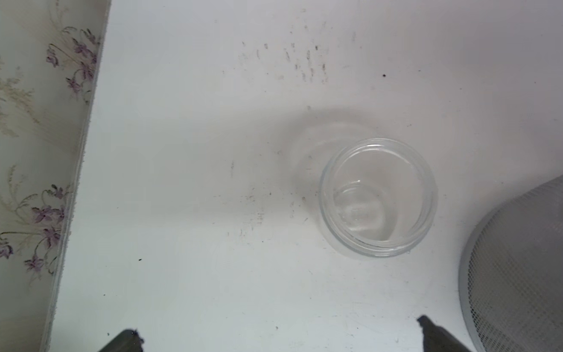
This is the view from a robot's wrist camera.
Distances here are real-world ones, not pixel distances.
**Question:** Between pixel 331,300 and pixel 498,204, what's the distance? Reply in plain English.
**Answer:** Pixel 498,204 lies at a distance from pixel 331,300 of about 0.188 m.

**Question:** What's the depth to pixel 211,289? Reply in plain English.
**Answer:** The distance from the camera to pixel 211,289 is 0.293 m.

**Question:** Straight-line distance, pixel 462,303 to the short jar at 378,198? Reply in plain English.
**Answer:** Straight-line distance, pixel 462,303 to the short jar at 378,198: 0.115 m.

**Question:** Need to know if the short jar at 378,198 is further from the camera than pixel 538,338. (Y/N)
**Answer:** Y

